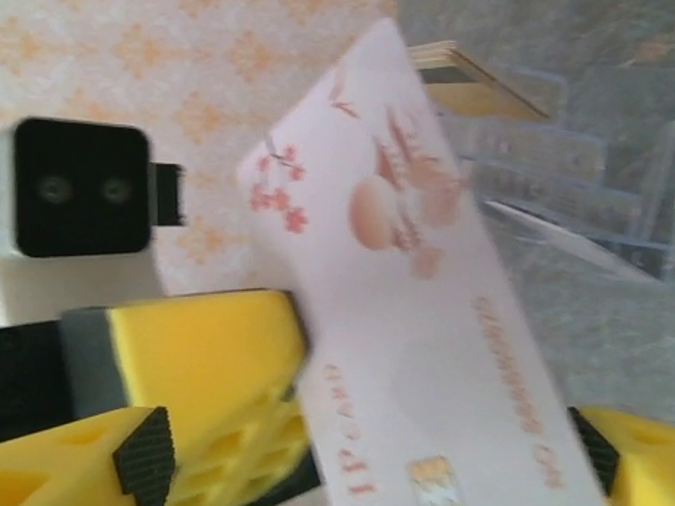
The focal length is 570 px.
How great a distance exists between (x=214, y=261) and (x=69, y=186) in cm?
52.4

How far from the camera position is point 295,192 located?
0.110m

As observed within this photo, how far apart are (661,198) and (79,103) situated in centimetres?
58.7

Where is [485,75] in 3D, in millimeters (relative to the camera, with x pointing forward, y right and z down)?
(226, 60, -72)

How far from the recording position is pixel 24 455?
7.7cm

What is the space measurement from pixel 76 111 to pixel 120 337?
596mm

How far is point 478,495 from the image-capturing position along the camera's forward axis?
0.277ft

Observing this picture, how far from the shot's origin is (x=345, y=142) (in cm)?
10.0

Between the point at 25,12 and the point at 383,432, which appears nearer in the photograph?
the point at 383,432

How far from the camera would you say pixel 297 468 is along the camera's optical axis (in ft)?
0.502

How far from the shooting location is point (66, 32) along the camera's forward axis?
61.4 centimetres

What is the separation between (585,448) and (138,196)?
0.150m

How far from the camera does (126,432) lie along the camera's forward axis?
83 mm

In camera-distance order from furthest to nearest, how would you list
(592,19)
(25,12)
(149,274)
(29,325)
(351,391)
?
(25,12) → (592,19) → (149,274) → (29,325) → (351,391)

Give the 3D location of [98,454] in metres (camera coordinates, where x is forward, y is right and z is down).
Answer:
(0.077, -0.031, 0.026)

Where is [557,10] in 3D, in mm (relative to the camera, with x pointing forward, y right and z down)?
(333, 134, -147)

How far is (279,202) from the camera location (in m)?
0.115

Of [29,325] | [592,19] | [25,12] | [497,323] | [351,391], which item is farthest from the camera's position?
[25,12]

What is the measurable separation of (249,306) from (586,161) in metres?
0.266

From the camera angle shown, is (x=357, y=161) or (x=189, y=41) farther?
(x=189, y=41)

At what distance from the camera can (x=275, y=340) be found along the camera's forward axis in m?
0.110
